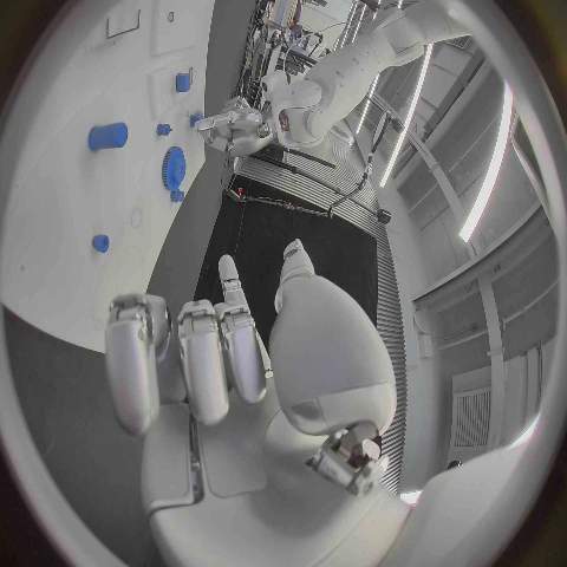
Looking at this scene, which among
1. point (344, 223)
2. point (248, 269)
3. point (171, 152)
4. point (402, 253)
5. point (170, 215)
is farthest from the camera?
point (402, 253)

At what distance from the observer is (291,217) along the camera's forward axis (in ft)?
3.290

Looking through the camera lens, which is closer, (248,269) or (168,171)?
(168,171)

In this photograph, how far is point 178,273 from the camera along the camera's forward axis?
14.44 inches

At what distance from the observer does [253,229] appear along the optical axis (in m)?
0.922

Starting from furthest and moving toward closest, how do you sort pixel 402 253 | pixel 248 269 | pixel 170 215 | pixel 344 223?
pixel 402 253, pixel 344 223, pixel 248 269, pixel 170 215

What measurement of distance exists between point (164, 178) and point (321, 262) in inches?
35.79

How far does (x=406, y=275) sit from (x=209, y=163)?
6.723 ft

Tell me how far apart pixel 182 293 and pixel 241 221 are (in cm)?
59.9

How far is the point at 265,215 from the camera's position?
3.159ft

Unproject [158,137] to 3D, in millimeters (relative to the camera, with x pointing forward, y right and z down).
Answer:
(150, -165, -161)

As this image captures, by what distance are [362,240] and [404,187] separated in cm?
196.3

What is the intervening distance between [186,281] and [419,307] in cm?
216.4

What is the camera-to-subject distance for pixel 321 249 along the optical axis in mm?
1002

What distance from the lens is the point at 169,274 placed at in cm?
31.1

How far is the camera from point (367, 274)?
1059mm

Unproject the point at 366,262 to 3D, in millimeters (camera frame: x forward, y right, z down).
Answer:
(1085, 671, -117)

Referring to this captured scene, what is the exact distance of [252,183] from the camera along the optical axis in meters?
0.939

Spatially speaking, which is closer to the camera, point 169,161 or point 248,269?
point 169,161

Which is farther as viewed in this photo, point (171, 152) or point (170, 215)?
point (170, 215)

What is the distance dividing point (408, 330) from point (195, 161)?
1935mm

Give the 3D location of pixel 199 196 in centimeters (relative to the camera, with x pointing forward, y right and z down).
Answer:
(39.3, -22.1, -19.3)

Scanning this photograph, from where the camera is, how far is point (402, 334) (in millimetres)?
1086
